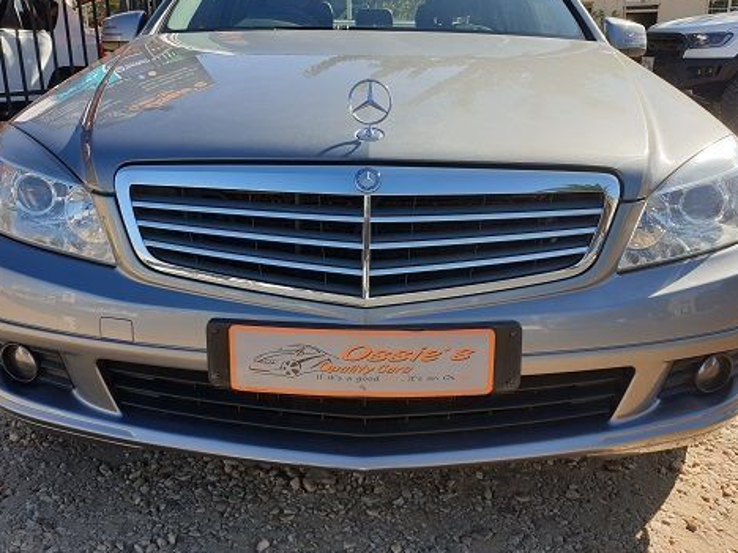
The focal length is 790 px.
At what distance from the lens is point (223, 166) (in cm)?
162

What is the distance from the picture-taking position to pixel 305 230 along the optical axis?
5.26ft

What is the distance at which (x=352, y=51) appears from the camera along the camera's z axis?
2289 millimetres

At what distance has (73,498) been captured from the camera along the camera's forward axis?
1.97 m

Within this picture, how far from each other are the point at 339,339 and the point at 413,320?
0.15 meters

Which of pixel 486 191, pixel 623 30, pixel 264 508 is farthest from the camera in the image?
pixel 623 30

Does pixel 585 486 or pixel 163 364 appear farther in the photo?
pixel 585 486

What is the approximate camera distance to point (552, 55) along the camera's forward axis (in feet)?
7.78

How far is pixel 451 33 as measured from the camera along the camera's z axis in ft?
8.73

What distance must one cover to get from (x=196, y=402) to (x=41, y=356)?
360 mm

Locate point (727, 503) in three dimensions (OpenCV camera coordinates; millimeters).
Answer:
(914, 579, 2035)

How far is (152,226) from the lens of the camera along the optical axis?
163 cm

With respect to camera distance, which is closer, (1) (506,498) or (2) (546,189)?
(2) (546,189)

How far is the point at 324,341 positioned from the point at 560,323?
0.47m

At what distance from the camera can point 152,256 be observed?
5.32ft

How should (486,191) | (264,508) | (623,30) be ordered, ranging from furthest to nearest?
(623,30) > (264,508) > (486,191)

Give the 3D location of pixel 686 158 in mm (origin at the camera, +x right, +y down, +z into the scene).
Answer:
(704, -262, 1751)

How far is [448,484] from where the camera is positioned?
2.06 meters

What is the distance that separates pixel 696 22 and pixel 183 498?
7.25m

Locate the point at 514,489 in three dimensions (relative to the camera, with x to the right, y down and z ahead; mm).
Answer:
(375, 547, 2050)

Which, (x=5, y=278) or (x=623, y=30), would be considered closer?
(x=5, y=278)

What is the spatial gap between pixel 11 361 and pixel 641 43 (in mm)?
2406

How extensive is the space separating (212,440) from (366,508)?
0.52 meters
